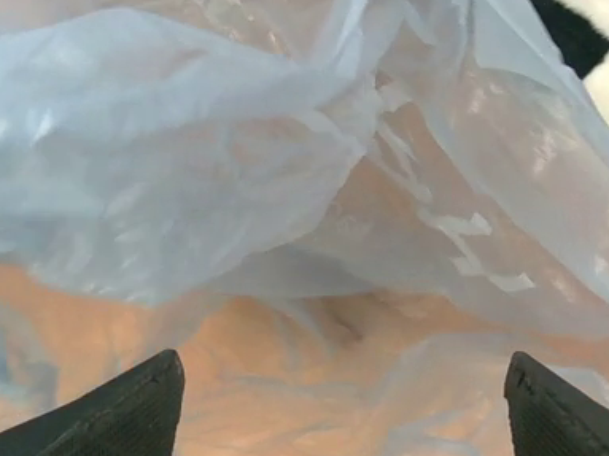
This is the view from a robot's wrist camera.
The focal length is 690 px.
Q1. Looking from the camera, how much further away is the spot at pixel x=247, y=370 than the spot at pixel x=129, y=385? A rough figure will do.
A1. 23 cm

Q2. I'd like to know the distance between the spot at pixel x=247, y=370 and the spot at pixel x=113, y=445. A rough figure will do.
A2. 25 cm

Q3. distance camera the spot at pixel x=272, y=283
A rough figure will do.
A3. 32 cm

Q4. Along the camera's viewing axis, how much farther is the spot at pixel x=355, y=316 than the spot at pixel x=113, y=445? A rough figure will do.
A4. 24 cm

